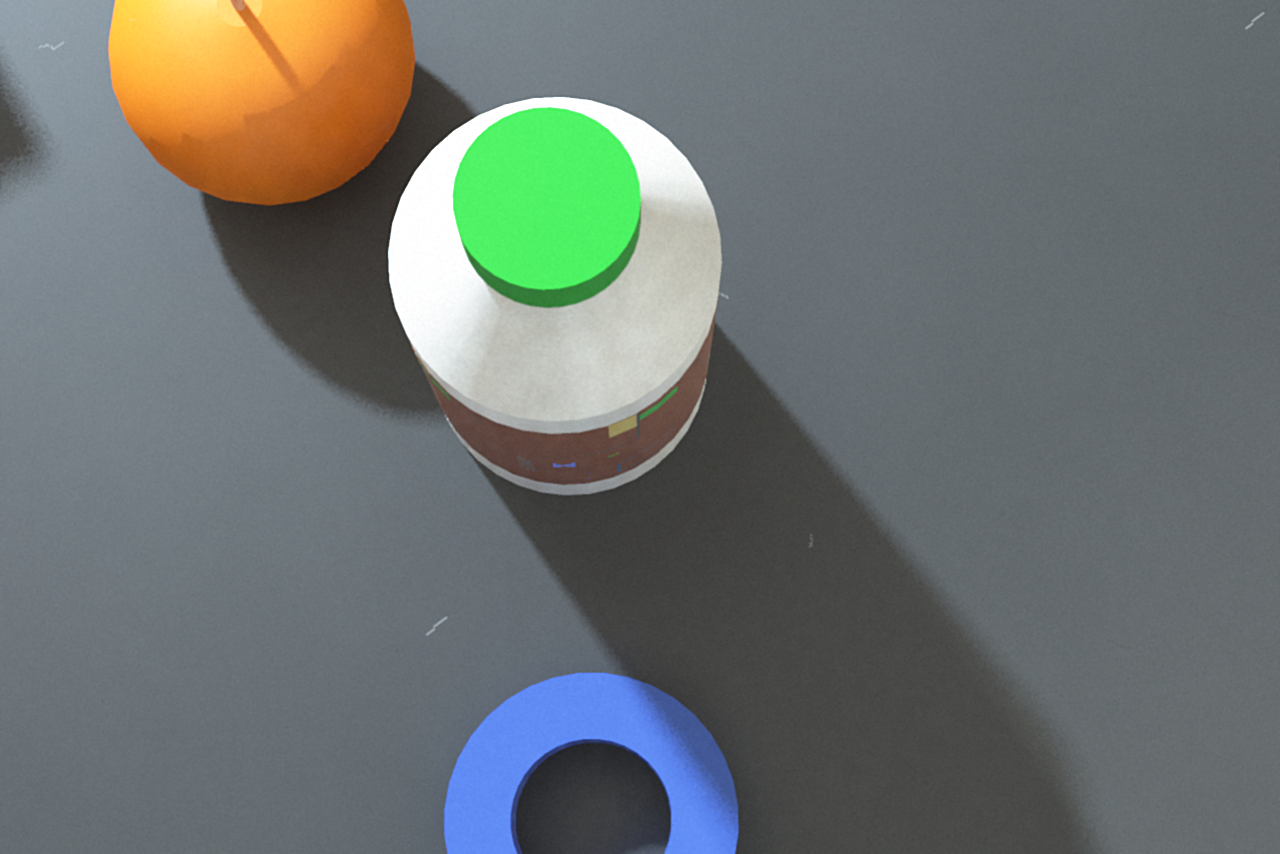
The bottle located at x=560, y=291 sits 362 millimetres from the camera.
The direct distance between point x=572, y=227 and the bottle located at x=560, y=291 works out to 10 millimetres.
Measured from the camera, the farther of point x=572, y=227 and point x=857, y=92 is point x=857, y=92.
The z-distance from the camera to point x=1051, y=846 is 469 millimetres.
The camera is separated from point x=721, y=175 by 494 millimetres.
The vector from point x=509, y=293 to point x=721, y=175 has a length of 136 millimetres.
